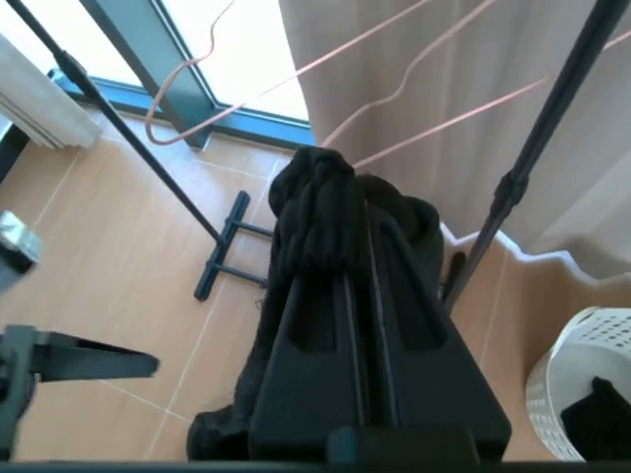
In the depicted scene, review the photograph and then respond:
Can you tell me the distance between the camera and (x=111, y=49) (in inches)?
59.17

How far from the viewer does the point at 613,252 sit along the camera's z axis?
1069 millimetres

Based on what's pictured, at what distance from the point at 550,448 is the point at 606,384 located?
257 millimetres

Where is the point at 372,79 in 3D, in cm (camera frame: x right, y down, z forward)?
(11.0, -30.3, 82.0)

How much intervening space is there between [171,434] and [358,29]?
1207 millimetres

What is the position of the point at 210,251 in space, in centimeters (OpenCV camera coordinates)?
(-36.5, 5.3, 149.1)

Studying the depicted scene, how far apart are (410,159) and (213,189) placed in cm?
80.0

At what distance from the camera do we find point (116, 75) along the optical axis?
1.683 metres

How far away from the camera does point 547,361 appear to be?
3.049 ft

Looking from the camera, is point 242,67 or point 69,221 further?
point 69,221

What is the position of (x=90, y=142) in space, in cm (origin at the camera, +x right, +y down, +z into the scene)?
(-91.2, -38.0, 172.3)

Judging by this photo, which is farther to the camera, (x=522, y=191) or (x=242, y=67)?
(x=242, y=67)

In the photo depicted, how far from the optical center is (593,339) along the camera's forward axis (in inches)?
43.77

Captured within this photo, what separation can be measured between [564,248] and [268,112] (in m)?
1.069

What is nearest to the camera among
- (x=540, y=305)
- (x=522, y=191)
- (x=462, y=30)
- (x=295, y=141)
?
(x=522, y=191)

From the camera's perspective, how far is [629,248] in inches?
39.79

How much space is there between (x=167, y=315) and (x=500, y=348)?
1.047m

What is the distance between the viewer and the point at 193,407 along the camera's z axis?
1.295m

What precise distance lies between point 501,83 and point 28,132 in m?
1.696

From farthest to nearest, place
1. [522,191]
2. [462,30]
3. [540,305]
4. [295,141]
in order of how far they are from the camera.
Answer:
[295,141] → [540,305] → [462,30] → [522,191]

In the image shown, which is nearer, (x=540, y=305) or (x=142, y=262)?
(x=540, y=305)

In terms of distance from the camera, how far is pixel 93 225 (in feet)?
5.272

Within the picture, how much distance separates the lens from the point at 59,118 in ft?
5.136
